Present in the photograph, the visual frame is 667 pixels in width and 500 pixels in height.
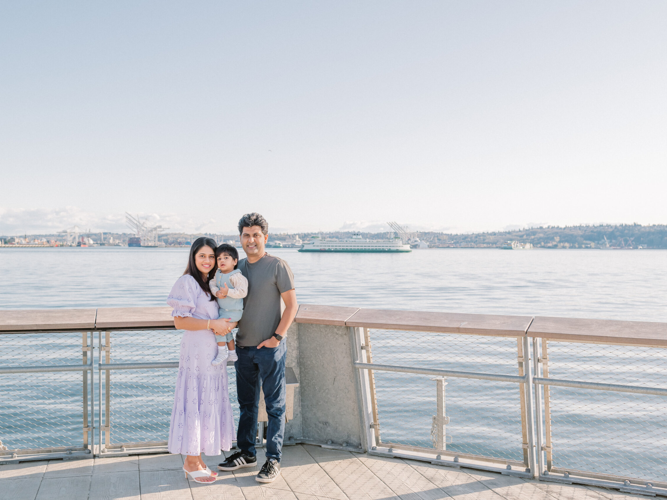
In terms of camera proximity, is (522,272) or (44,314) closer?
(44,314)

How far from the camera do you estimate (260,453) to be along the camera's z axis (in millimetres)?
3909

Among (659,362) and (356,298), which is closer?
(659,362)

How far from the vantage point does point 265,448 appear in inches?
159

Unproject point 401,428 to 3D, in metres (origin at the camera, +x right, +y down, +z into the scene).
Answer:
(1.14, 3.00, 9.04)

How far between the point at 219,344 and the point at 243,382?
36cm

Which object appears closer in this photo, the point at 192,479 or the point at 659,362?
the point at 192,479

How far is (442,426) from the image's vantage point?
4584 mm

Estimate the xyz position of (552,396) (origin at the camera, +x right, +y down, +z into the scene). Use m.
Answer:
(4.46, 3.00, 11.06)

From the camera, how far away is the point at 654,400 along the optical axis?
11239 mm

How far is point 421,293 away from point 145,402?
31746 mm

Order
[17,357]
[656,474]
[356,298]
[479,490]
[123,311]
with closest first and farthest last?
[479,490] < [123,311] < [656,474] < [17,357] < [356,298]

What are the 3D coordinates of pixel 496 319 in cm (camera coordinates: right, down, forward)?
(107, 46, 356)

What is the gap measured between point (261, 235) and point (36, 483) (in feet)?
6.77

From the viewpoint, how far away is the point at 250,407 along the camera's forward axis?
3.60m

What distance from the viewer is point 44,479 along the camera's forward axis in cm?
332

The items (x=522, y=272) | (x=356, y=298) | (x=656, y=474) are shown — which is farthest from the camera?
(x=522, y=272)

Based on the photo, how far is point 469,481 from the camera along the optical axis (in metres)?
3.42

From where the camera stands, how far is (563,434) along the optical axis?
8.92 m

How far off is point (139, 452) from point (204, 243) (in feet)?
5.43

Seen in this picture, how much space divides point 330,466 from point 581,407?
841 centimetres

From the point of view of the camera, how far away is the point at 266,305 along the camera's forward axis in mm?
3429

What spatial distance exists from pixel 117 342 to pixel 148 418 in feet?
19.3
